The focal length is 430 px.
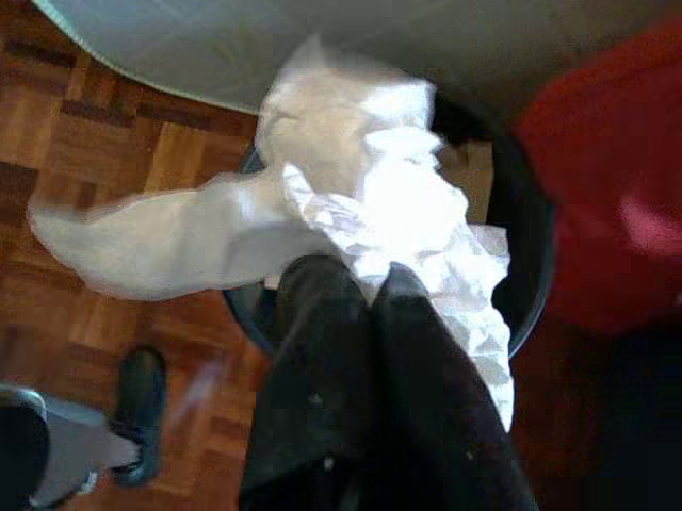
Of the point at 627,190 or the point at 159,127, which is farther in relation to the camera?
the point at 159,127

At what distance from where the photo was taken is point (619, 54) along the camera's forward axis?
0.768ft

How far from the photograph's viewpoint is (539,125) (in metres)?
0.328

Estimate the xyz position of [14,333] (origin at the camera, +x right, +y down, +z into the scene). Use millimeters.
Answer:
(-496, 126, 651)

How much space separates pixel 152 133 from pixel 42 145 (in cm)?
17.4

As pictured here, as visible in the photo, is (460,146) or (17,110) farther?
(17,110)

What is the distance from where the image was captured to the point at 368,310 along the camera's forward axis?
68 millimetres

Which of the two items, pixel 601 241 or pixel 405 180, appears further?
pixel 601 241

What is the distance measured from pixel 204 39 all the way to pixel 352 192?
521 millimetres

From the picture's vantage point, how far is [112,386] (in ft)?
2.115

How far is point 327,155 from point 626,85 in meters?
0.218

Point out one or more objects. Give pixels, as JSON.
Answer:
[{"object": "dark round bin", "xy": [528, 267]}]

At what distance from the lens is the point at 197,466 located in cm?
64.2

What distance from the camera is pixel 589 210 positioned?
0.356 metres

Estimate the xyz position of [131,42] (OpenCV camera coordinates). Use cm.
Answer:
(-29.2, -29.5, 59.9)

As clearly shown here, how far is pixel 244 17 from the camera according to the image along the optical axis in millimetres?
461

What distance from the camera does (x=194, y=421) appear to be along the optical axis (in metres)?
0.645

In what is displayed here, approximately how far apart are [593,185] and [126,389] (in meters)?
0.626
